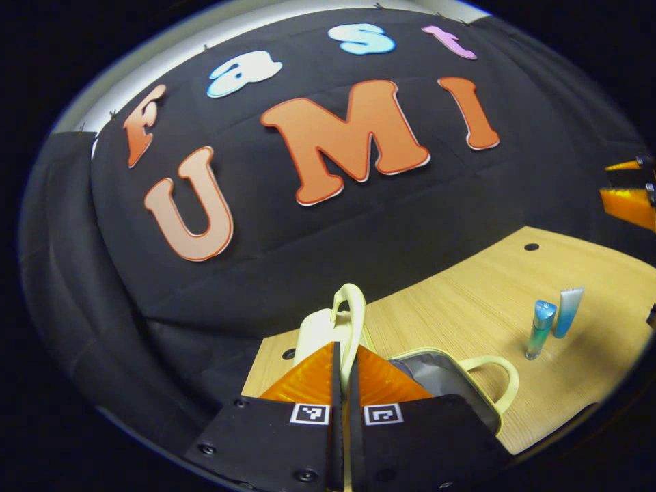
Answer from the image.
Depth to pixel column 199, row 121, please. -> 0.316 m
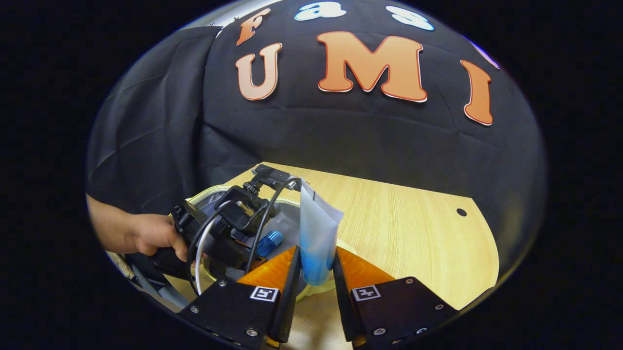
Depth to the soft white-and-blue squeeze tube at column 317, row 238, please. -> 0.110 m
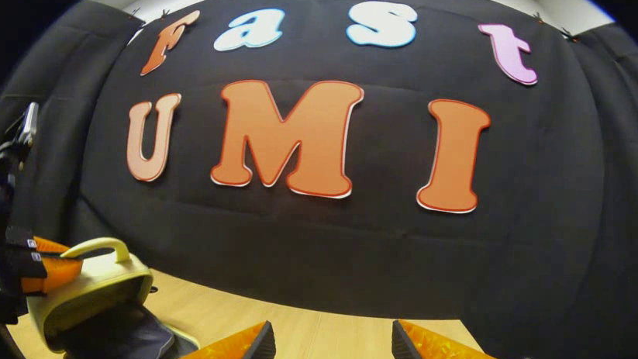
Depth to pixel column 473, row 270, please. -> 0.535 m
